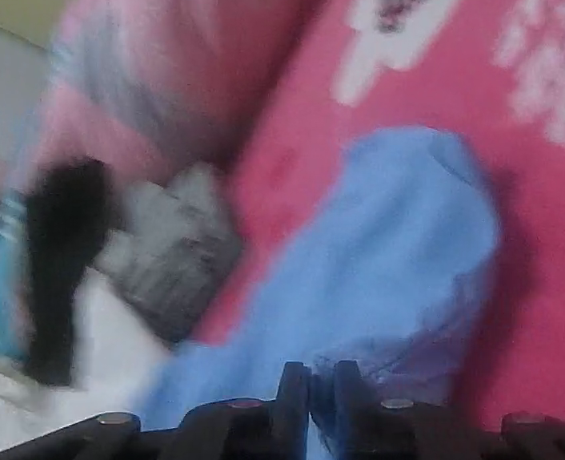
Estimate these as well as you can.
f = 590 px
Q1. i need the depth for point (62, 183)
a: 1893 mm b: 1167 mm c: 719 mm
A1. c: 719 mm

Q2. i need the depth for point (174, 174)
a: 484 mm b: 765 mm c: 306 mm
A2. b: 765 mm

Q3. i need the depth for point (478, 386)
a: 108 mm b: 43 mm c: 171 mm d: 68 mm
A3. c: 171 mm

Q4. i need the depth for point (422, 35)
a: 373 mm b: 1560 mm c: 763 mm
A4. a: 373 mm

